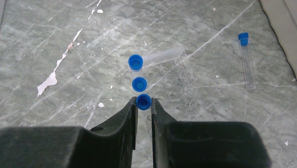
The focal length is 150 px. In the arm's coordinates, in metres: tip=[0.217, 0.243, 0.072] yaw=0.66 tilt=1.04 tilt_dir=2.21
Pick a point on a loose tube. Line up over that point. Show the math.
Loose tube: at (248, 64)
Going straight down, the gripper lands at: (145, 102)
Gap right in the picture ≈ 0.152 m
Gap up in the picture ≈ 0.058 m
Picture right, in the arm's axes = (cos(yaw), sin(yaw)) = (cos(0.66), sin(0.66)) = (0.790, 0.613)
Picture up, in the arm's axes = (-sin(yaw), cos(yaw)) = (-0.613, 0.790)
Move = gap right · picture right + gap up · picture up = 0.152 · (0.790, 0.613) + 0.058 · (-0.613, 0.790) = (0.085, 0.139) m
Target = tip + move = (0.217, 0.243) + (0.085, 0.139) = (0.302, 0.382) m
Distance to move = √(0.085² + 0.139²) = 0.163 m
Lined up already (within 0.02 m)? 0.163 ≥ 0.02, so no
